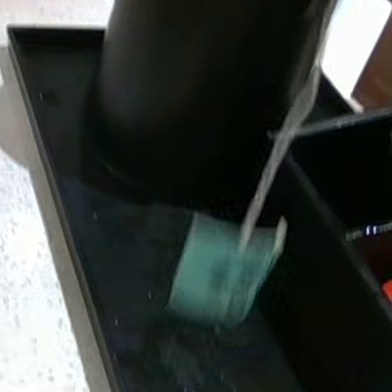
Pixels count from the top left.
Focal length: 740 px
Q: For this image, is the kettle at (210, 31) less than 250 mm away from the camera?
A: no
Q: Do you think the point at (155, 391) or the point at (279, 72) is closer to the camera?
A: point at (155, 391)
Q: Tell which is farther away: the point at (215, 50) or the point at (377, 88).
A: point at (377, 88)
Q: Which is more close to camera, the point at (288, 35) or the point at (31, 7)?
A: point at (288, 35)
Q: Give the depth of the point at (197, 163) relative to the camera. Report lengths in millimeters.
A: 450
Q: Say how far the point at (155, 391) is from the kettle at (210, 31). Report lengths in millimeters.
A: 183
